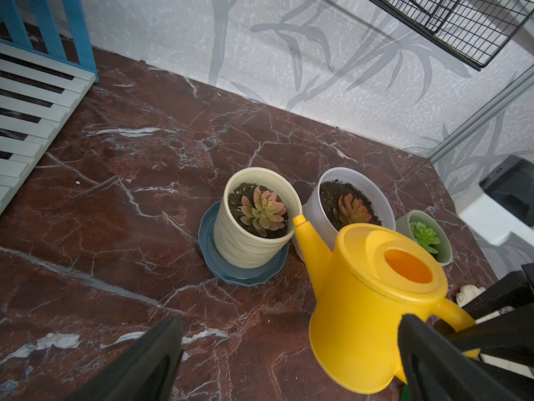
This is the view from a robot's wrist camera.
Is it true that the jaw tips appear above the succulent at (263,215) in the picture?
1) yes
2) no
2
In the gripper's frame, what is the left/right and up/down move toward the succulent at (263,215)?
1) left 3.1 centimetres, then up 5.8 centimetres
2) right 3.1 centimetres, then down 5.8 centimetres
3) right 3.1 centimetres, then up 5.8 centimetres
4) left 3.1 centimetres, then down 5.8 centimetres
4
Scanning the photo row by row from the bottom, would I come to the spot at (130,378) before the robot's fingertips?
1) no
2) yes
2
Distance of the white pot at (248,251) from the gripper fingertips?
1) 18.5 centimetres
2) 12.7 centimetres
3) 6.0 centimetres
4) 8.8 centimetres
1
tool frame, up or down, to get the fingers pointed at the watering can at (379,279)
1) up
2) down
2
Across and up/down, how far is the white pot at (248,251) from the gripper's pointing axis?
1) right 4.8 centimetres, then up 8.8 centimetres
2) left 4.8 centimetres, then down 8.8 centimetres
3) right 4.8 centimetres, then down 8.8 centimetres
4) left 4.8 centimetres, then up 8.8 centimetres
2
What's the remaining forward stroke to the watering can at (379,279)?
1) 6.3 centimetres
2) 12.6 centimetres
1
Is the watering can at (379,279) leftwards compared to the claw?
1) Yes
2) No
2
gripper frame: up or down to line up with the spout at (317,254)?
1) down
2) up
1
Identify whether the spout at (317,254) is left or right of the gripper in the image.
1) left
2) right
2
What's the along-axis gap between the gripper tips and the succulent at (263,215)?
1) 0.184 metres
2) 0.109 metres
1
